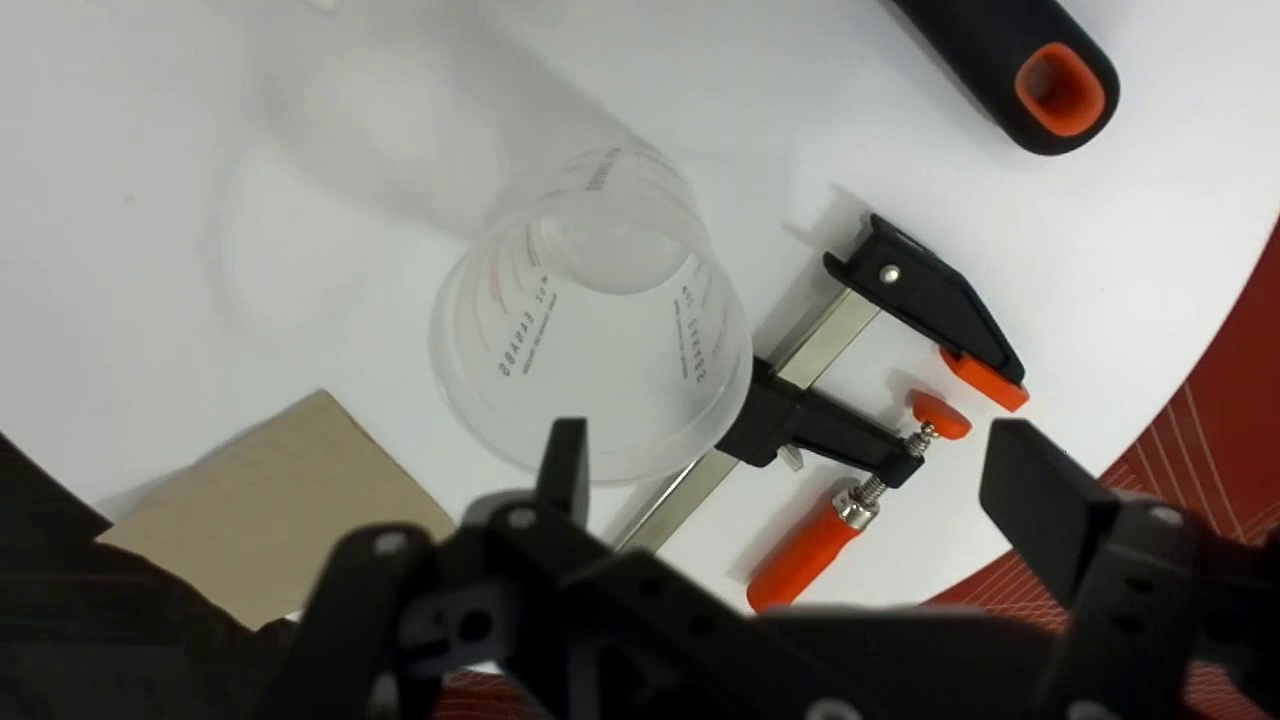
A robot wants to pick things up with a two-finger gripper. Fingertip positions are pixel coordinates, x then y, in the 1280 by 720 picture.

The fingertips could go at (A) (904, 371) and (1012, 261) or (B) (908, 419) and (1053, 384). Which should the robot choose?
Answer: A

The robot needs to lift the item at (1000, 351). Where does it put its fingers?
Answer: [[894, 336], [986, 255]]

